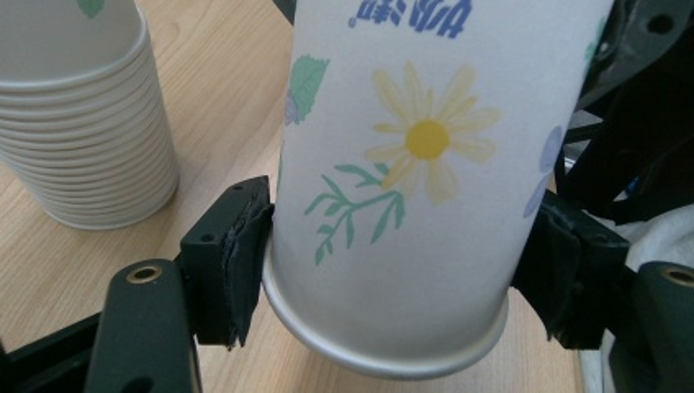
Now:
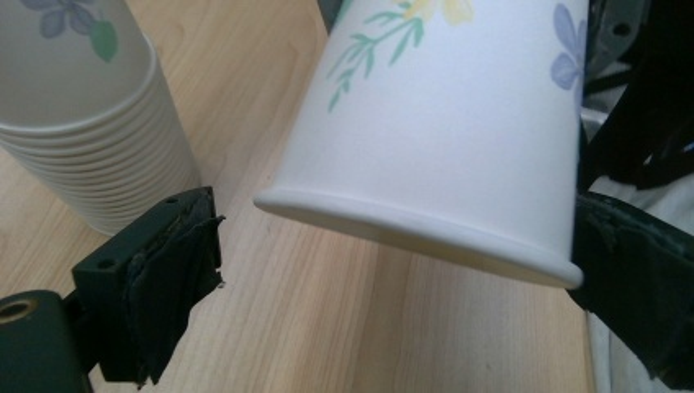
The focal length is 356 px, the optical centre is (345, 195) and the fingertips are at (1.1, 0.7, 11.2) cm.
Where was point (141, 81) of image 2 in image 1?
[127, 48]
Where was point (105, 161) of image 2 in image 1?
[76, 132]
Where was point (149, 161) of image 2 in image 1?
[126, 141]
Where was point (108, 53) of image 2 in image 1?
[93, 9]
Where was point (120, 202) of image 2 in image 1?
[86, 185]
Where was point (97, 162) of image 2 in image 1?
[66, 133]
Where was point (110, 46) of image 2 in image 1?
[95, 2]
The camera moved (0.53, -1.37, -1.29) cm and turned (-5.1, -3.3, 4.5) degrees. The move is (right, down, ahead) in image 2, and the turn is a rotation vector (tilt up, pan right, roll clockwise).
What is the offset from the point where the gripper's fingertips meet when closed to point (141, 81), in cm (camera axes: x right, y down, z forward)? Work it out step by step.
Same point in image 1: (127, 48)
Lens distortion: small
Without the rotation = (127, 48) rotated by (5.1, 3.3, -4.5) degrees = (134, 32)
Shift in y = 32 - 81 = -49 px
Pixels from centre = 32 - 195 = -163 px
Depth = (focal length * move down - pixels from centre * move ahead) / shift = (356 * (-1.37) - (-163) * (-1.29)) / (-49) = (-487.72 - 210.27) / (-49) = -697.99 / (-49) = 14.2 cm
Right of the camera = (x - centre x) * depth / focal length = (141 - 345) * 14.2 / 356 = -8.1 cm
Down from the camera = (y - centre y) * depth / focal length = (81 - 195) * 14.2 / 356 = -4.5 cm
Offset = (right, down, depth) - fingertips = (-8.1, -4.5, 14.2) - (1.1, 0.7, 11.2) = (-9.2, -5.2, 3.0) cm
Between the fingers? no
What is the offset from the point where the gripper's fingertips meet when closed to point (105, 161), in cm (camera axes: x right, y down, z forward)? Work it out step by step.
Same point in image 1: (76, 132)
Lens distortion: small
Without the rotation = (76, 132) rotated by (5.1, 3.3, -4.5) degrees = (98, 122)
Shift in y = 122 - 161 = -39 px
Pixels from centre = 122 - 195 = -73 px
Depth = (focal length * move down - pixels from centre * move ahead) / shift = (356 * (-1.37) - (-73) * (-1.29)) / (-39) = (-487.72 - 94.17) / (-39) = -581.89 / (-39) = 14.9 cm
Right of the camera = (x - centre x) * depth / focal length = (105 - 345) * 14.9 / 356 = -10.0 cm
Down from the camera = (y - centre y) * depth / focal length = (161 - 195) * 14.9 / 356 = -1.4 cm
Offset = (right, down, depth) - fingertips = (-10.0, -1.4, 14.9) - (1.1, 0.7, 11.2) = (-11.1, -2.1, 3.7) cm
Between the fingers? no
